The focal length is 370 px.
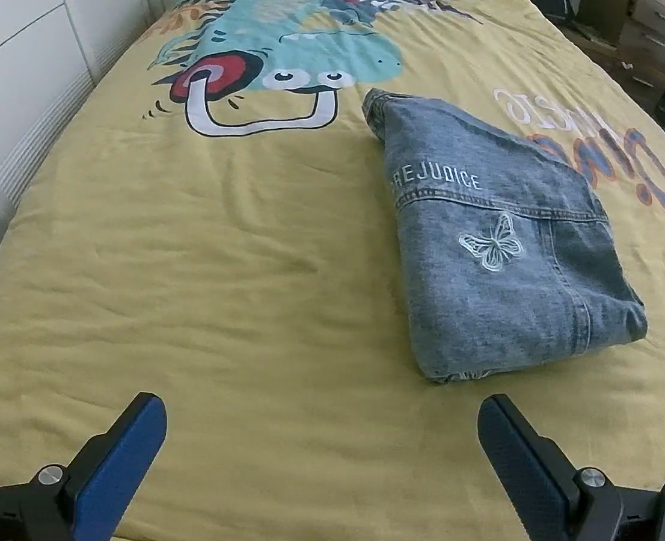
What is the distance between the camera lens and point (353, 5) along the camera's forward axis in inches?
34.98

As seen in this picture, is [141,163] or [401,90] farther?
[401,90]

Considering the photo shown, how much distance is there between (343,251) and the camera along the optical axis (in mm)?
375

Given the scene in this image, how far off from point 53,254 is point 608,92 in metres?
1.188

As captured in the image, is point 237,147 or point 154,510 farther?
point 237,147

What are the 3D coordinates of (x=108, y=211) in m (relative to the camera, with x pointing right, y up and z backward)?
(-0.301, 0.083, -0.430)

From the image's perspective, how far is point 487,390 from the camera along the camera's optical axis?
0.961 ft

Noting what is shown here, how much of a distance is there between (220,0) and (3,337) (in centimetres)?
119.3

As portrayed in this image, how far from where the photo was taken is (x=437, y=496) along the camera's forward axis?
25.0cm

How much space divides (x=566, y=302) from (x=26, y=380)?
552 millimetres

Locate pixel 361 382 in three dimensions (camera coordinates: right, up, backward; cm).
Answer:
(2.5, -9.5, -30.4)

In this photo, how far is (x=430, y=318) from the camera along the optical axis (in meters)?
0.270

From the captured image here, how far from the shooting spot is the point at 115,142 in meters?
0.527

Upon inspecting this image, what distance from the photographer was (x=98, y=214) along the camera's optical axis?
428 millimetres

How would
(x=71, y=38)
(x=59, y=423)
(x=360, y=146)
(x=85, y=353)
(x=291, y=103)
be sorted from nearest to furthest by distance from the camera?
(x=59, y=423) → (x=85, y=353) → (x=360, y=146) → (x=291, y=103) → (x=71, y=38)

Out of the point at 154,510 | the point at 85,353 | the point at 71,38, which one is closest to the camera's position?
the point at 154,510

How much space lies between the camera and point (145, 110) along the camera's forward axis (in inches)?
22.76

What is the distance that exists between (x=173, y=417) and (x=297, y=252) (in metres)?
0.201

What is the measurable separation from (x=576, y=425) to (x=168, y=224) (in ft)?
1.595

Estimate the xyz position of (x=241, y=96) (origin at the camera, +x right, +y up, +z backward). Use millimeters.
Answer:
(-150, 294, -560)

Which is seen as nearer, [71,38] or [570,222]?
[570,222]

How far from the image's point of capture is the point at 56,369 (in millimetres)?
306

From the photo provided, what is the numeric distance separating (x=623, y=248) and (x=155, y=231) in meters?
0.589
